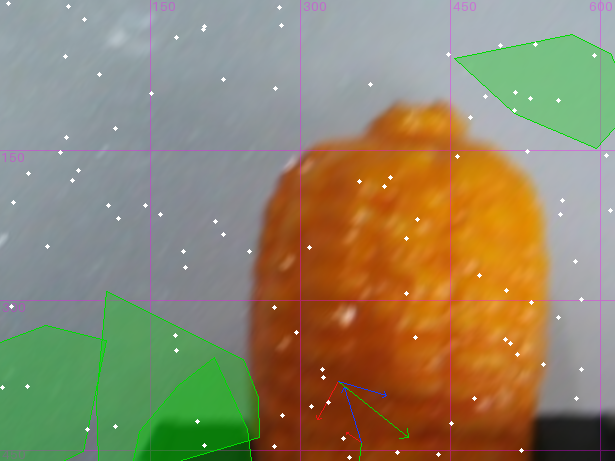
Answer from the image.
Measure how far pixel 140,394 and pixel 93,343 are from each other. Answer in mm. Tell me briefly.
Around 12 millimeters.
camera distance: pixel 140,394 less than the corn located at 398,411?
Nope
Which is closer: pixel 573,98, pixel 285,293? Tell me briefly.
Should be pixel 285,293.
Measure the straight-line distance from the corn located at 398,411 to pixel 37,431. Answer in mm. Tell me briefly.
Roughly 77 millimeters in a straight line.
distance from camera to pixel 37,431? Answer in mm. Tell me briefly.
Roughly 146 millimeters.
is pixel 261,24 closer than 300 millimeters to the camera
Yep
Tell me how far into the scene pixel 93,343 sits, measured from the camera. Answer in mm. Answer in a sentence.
I'd say 147 millimeters.
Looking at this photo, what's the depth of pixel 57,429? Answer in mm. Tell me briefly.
Estimated at 146 millimeters.
